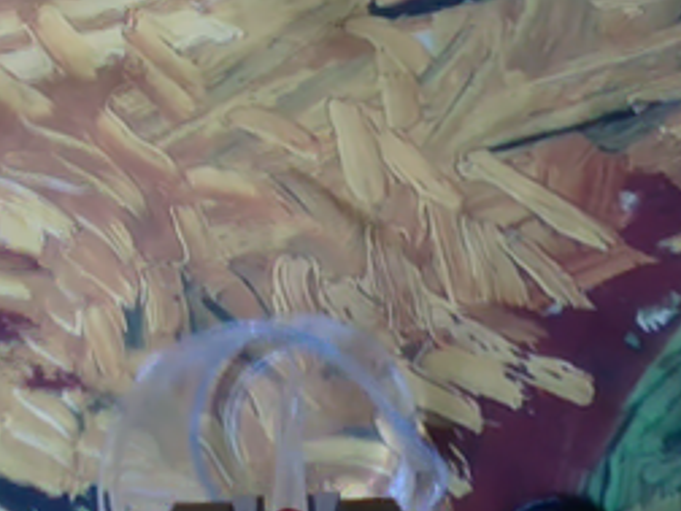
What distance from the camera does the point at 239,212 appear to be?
16.96 inches

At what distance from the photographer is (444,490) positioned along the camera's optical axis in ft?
1.395

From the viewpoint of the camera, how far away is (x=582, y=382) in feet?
1.382

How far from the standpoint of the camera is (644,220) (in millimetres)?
419

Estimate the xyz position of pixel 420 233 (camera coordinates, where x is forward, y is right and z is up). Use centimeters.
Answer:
(42.6, 2.8, 0.8)

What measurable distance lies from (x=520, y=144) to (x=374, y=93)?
0.176 ft

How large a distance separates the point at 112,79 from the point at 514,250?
0.155 m

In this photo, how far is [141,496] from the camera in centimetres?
43.4

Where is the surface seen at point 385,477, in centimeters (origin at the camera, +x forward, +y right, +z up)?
(42.5, 1.5, -7.6)

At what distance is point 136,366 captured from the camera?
434 mm

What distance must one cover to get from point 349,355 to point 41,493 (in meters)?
0.121

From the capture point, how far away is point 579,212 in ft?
1.381

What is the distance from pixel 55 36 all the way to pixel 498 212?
171mm

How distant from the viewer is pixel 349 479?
16.79 inches

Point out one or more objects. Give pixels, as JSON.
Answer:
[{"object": "glass", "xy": [271, 425]}]
